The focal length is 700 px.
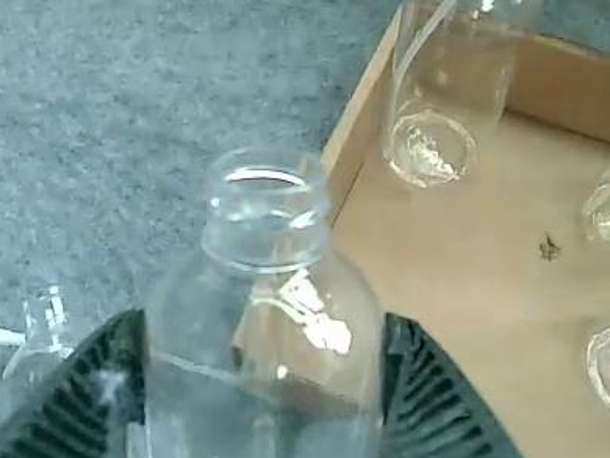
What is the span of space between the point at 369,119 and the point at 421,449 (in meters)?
0.178

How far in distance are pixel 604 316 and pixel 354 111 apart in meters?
0.112

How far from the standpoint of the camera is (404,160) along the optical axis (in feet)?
0.918

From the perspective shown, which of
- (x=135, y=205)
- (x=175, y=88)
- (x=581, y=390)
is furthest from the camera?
(x=175, y=88)

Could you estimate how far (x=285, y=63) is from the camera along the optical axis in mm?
305

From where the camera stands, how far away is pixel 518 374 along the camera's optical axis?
24.0 cm

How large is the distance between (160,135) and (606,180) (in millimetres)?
175

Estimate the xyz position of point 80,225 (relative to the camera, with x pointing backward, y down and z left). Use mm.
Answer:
(-266, -1, 85)

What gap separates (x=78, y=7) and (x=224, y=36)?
7.1cm

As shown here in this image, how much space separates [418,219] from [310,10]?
4.62 inches

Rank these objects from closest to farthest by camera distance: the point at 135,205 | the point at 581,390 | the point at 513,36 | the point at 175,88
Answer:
the point at 513,36, the point at 581,390, the point at 135,205, the point at 175,88

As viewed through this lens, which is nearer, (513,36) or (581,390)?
(513,36)

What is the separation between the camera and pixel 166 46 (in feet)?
1.013

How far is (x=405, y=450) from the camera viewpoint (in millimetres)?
96

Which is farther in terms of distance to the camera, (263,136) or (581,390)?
(263,136)

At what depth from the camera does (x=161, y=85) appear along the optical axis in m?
0.298

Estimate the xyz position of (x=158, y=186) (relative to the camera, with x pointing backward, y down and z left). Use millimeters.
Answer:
(-274, -17, 57)

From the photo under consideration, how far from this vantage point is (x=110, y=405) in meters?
0.102

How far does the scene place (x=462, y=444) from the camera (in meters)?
0.095

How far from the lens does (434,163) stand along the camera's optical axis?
27.9 cm

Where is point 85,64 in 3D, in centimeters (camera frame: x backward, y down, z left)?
(-30.3, -7.2, 9.6)

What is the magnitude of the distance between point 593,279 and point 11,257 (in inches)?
8.34

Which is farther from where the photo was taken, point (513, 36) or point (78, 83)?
point (78, 83)
